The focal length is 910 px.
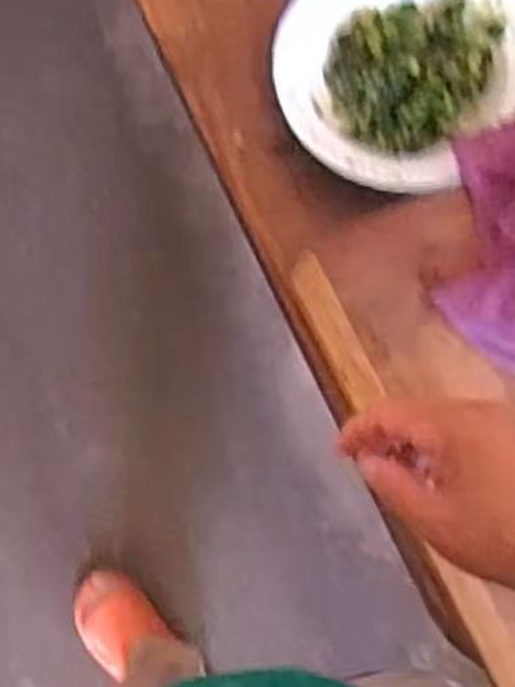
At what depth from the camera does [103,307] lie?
1352 millimetres

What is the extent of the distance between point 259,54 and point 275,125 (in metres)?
0.061

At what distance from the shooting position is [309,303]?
640 millimetres

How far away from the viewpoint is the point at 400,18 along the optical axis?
0.709 metres

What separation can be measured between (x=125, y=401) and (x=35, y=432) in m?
0.141

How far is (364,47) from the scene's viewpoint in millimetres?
700

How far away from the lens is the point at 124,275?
4.448ft

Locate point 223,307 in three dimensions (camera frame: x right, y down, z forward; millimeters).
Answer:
(-51, -51, 1327)

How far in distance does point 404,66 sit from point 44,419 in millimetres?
844

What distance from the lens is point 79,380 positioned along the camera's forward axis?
134.4 centimetres

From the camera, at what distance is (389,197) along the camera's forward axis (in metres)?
0.666

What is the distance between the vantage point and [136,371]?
1.346 m

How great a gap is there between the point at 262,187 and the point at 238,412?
0.660 meters

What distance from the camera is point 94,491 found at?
132.9cm

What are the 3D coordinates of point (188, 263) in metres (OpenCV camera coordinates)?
(-0.103, -0.117, 1.343)

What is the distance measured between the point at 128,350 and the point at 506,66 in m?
0.793

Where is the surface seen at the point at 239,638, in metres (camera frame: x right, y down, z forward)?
(-0.026, 0.412, 1.258)
